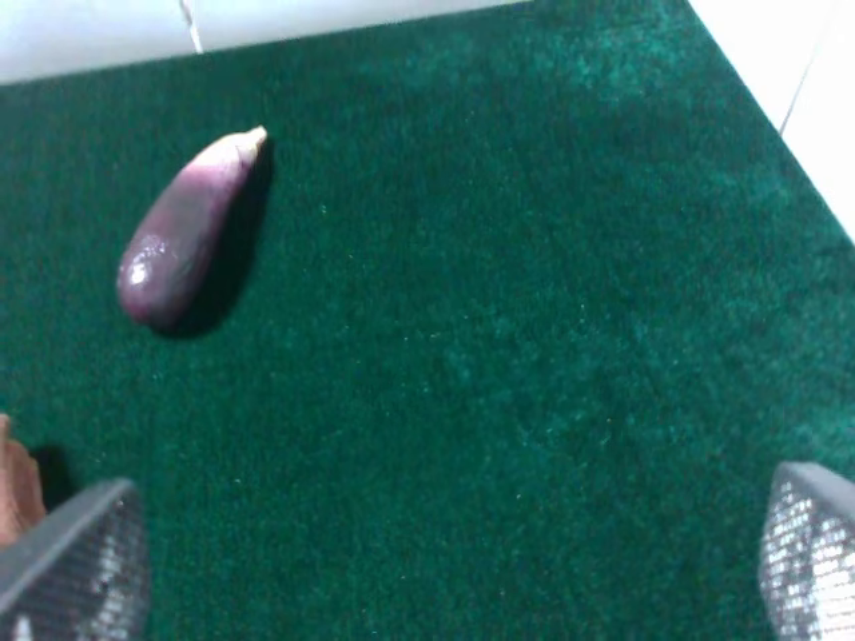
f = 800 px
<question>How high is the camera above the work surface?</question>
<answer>Approx. 378 millimetres</answer>
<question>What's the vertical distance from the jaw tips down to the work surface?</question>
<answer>Approx. 263 millimetres</answer>
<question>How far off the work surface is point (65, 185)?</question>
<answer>Approx. 0 millimetres</answer>
